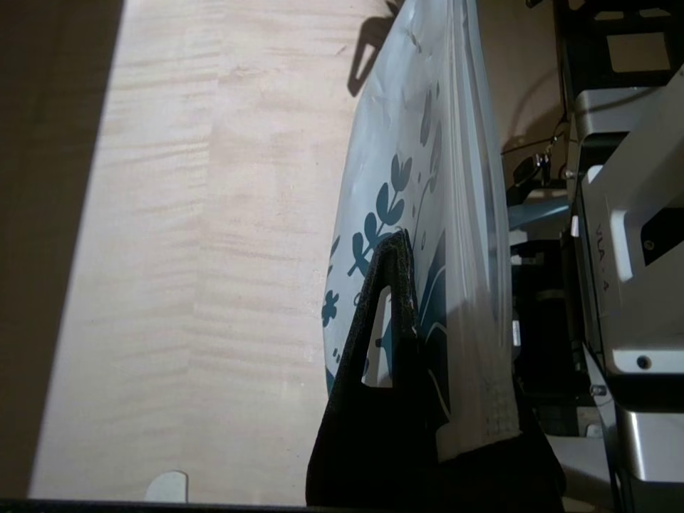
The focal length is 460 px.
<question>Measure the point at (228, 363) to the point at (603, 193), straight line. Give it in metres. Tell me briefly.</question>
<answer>approx 0.346 m</answer>
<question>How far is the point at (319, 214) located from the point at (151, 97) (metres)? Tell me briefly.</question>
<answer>0.156 m</answer>
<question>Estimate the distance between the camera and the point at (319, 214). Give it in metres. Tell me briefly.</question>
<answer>Around 0.296 m.</answer>
